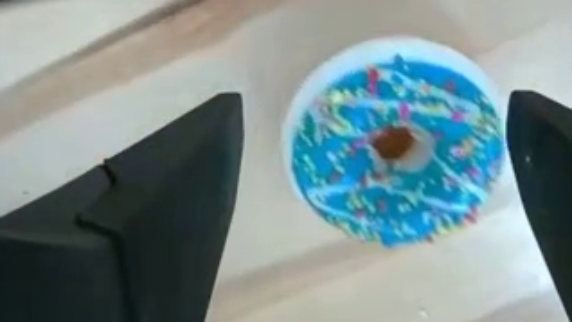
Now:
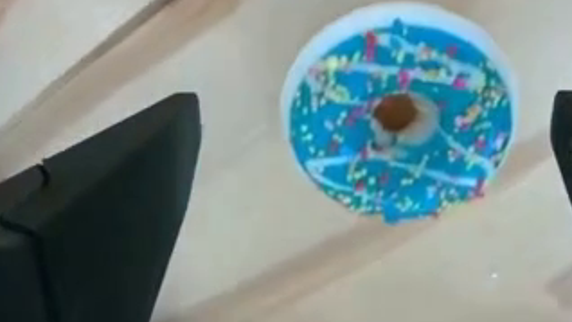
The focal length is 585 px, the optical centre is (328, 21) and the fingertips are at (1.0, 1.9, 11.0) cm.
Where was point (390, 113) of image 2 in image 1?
[388, 142]
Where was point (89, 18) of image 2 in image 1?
[79, 20]
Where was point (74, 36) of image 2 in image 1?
[64, 34]
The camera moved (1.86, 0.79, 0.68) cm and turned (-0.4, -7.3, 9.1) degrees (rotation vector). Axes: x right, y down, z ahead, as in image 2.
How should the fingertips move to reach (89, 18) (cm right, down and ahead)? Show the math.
Match in image 1: (79, 20)
Lens distortion: small
Without the rotation = (79, 20) rotated by (0.4, 7.3, -9.1) degrees = (165, 48)
Shift in x = 165 − 89 = 76 px
Pixels from centre = 165 − 328 = -163 px
Depth = (focal length × move right − pixels from centre × move ahead) ÷ shift = (585 × 1.86 − (-163) × 0.68) ÷ 76 = (1088.1 − (-110.84)) ÷ 76 = 1198.94 ÷ 76 = 15.8 cm
Right of the camera = (x − centre x) × depth ÷ focal length = (89 − 328) × 15.8 ÷ 585 = -6.5 cm
Down from the camera = (y − centre y) × depth ÷ focal length = (18 − 21) × 15.8 ÷ 585 = -0.1 cm
Offset = (right, down, depth) − fingertips = (-6.5, -0.1, 15.8) − (1.0, 1.9, 11.0) = (-7.5, -2.0, 4.8) cm
Would closing now pinch that exact spot? no
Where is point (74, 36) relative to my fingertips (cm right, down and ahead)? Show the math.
Match in image 1: (64, 34)
Lens distortion: small
Without the rotation = (64, 34) rotated by (0.4, 7.3, -9.1) degrees = (154, 63)
Shift in x = 154 − 74 = 80 px
Pixels from centre = 154 − 328 = -174 px
Depth = (focal length × move right − pixels from centre × move ahead) ÷ shift = (585 × 1.86 − (-174) × 0.68) ÷ 80 = (1088.1 − (-118.32)) ÷ 80 = 1206.42 ÷ 80 = 15.1 cm
Right of the camera = (x − centre x) × depth ÷ focal length = (74 − 328) × 15.1 ÷ 585 = -6.6 cm
Down from the camera = (y − centre y) × depth ÷ focal length = (36 − 21) × 15.1 ÷ 585 = 0.4 cm
Offset = (right, down, depth) − fingertips = (-6.6, 0.4, 15.1) − (1.0, 1.9, 11.0) = (-7.6, -1.5, 4.1) cm
Would closing now pinch that exact spot? no
